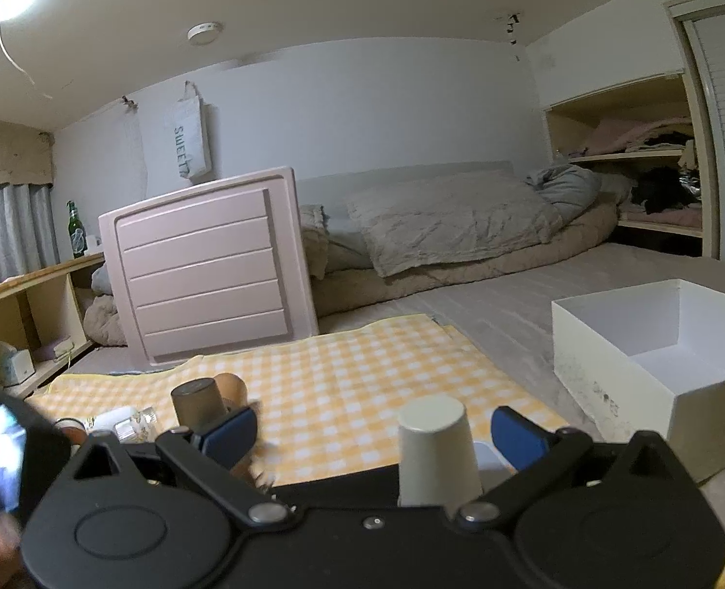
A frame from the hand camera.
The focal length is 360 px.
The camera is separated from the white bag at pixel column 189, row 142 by 1136 mm.
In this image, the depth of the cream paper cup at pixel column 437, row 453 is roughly 252 mm.
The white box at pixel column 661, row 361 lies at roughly 417 mm from the camera.
